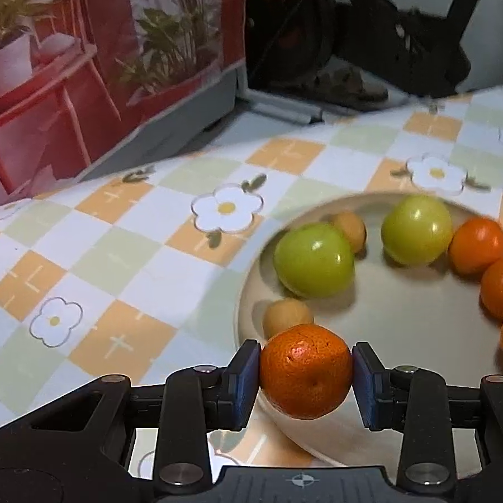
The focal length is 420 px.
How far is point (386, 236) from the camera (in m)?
0.26
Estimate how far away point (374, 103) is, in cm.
132.2
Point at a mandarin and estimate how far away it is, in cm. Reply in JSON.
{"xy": [305, 372], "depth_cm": 13.5}
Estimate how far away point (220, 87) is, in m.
1.14
